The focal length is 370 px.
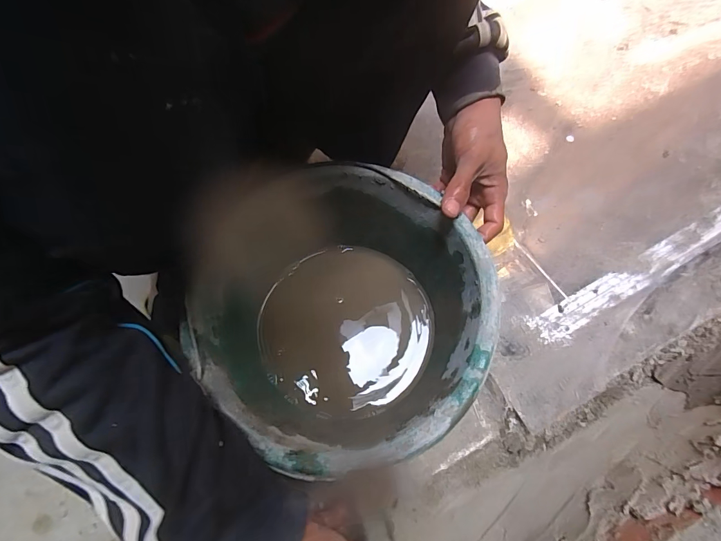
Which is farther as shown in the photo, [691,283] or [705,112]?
[705,112]

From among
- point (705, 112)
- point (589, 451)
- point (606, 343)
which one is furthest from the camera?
point (705, 112)

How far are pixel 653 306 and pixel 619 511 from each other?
0.832 ft

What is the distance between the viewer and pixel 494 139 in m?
0.324

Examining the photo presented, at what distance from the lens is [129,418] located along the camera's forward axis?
211mm

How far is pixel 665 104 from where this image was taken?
0.539 meters

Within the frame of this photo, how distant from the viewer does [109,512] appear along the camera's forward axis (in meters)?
0.222

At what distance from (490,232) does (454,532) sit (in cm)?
29.0

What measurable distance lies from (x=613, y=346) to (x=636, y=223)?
0.553 ft

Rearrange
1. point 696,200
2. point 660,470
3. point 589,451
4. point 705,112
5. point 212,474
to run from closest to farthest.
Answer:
1. point 212,474
2. point 660,470
3. point 589,451
4. point 696,200
5. point 705,112

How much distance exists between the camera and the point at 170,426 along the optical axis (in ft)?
0.729

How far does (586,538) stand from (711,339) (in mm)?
311

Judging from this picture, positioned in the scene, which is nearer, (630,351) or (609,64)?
(630,351)

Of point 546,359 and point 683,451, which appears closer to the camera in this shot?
point 683,451

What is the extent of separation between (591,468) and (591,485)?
23 millimetres

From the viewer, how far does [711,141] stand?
1.672 ft

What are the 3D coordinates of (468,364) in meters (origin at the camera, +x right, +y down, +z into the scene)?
(0.084, 0.073, 0.282)

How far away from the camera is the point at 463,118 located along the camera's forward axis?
328 millimetres

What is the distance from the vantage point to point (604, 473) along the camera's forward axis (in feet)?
1.145

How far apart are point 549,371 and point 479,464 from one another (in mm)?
129

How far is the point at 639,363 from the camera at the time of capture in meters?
0.441

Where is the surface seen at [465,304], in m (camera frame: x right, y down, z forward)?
(0.094, 0.031, 0.327)

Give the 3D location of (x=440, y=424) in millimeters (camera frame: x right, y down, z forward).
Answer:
(58, 110, 263)
